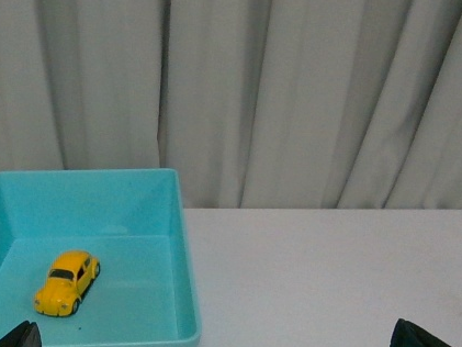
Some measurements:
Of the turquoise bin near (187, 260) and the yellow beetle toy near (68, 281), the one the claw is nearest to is the turquoise bin.
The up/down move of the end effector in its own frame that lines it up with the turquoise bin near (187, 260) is 0.141 m down.
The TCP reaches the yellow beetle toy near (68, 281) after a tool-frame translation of 0.114 m left, 0.205 m down and 0.295 m forward.
